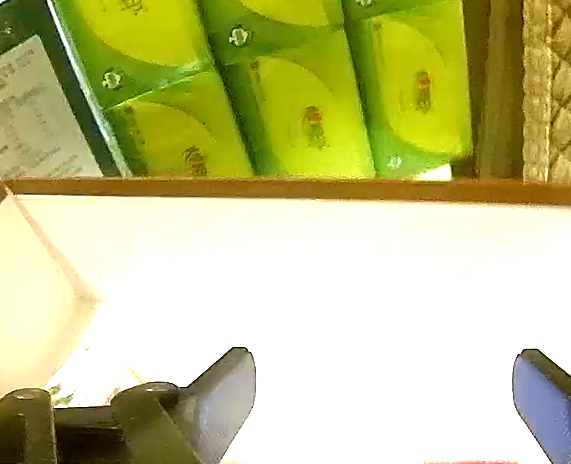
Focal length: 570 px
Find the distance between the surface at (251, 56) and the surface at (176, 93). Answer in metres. 0.052 m
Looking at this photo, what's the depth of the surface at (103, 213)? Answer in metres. 0.331 m
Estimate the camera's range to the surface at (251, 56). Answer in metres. 0.348 m
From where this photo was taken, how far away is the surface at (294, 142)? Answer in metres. 0.393 m
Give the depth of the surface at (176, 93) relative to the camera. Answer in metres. 0.354 m
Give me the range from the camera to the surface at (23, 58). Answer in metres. 0.399 m
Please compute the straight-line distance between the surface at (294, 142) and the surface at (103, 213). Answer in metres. 0.137 m
